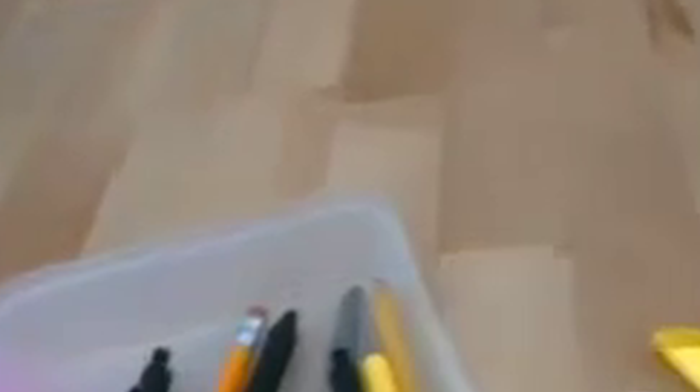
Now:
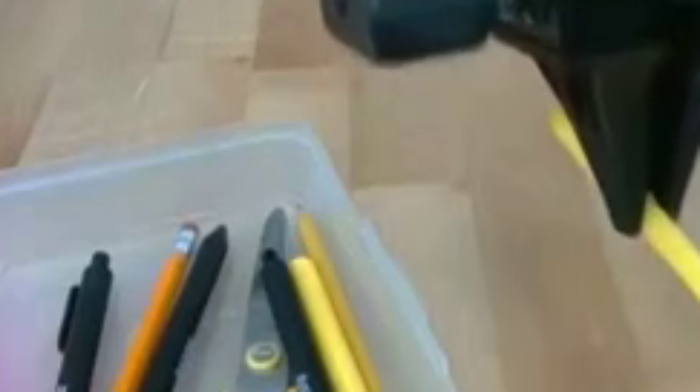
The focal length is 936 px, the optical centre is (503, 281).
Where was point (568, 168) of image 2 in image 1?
[686, 226]
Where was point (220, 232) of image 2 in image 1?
[288, 319]
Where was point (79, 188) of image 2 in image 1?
[135, 277]
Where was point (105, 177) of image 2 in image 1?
[162, 263]
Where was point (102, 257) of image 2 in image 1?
[162, 355]
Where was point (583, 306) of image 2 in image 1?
out of view
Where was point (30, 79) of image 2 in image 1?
[112, 122]
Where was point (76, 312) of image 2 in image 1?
out of view
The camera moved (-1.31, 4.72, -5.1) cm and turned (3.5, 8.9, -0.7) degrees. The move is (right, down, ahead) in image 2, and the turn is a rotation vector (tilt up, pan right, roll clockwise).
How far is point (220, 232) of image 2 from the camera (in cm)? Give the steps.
Match in image 1: (288, 319)
Lens distortion: small
With the camera's turn undone = (288, 319) rotated by (-3.5, -8.9, 0.7) degrees = (126, 376)
Parallax in y = 376 − 232 = 144 px
Pixels from centre = 376 − 281 = 95 px
Depth = (focal length × move down − pixels from centre × move ahead) ÷ parallax = (936 × 4.72 − 95 × (-5.1)) ÷ 144 = (4417.92 − (-484.5)) ÷ 144 = 4902.42 ÷ 144 = 34.0 cm
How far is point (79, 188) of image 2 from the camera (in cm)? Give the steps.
Match in image 1: (135, 277)
Lens distortion: small
With the camera's turn undone = (135, 277) rotated by (-3.5, -8.9, 0.7) degrees = (-46, 330)
Parallax in y = 330 − 188 = 142 px
Pixels from centre = 330 − 281 = 49 px
Depth = (focal length × move down − pixels from centre × move ahead) ÷ parallax = (936 × 4.72 − 49 × (-5.1)) ÷ 142 = (4417.92 − (-249.9)) ÷ 142 = 4667.82 ÷ 142 = 32.9 cm
